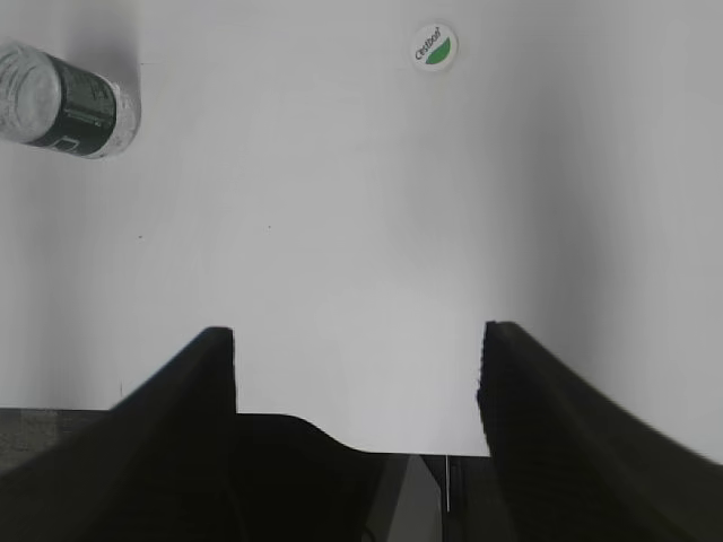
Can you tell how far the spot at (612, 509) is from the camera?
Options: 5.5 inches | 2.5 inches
2.5 inches
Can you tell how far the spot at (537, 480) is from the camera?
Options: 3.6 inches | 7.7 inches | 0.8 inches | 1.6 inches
3.6 inches
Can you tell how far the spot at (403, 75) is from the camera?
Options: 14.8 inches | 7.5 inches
14.8 inches
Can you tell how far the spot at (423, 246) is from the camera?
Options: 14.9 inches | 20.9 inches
14.9 inches
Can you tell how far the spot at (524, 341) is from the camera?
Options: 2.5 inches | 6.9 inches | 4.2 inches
4.2 inches
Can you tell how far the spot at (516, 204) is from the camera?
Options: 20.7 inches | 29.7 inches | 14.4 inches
14.4 inches
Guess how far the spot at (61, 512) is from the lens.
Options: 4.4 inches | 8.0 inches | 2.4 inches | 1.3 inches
2.4 inches
